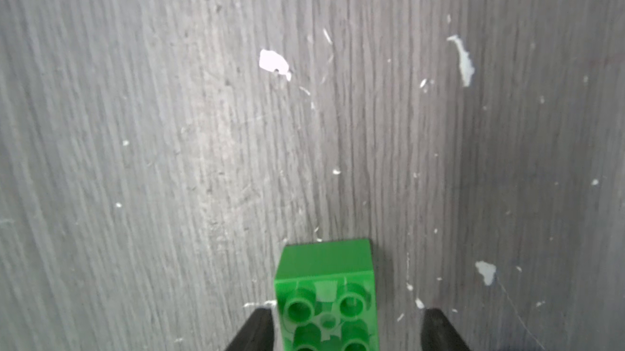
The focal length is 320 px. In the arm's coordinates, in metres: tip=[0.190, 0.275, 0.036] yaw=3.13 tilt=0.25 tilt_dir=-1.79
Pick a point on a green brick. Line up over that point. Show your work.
Green brick: pixel (328, 308)
Where the gripper would land: (360, 318)
Offset right in the image ≈ -0.009 m
Offset up in the image ≈ 0.002 m
Image right, in the arm's axes = (cos(yaw), sin(yaw)) = (cos(3.13), sin(3.13)) = (-1.000, 0.012)
Image up, in the arm's axes = (-sin(yaw), cos(yaw)) = (-0.012, -1.000)
Move = offset right · image right + offset up · image up = -0.009 · (-1.000, 0.012) + 0.002 · (-0.012, -1.000) = (0.009, -0.002) m
New position = tip + move = (0.190, 0.275) + (0.009, -0.002) = (0.199, 0.273) m
Distance to move = √(0.009² + (-0.002)²) = 0.009 m
Lined up already (within 0.02 m)? 0.009 < 0.02, so yes
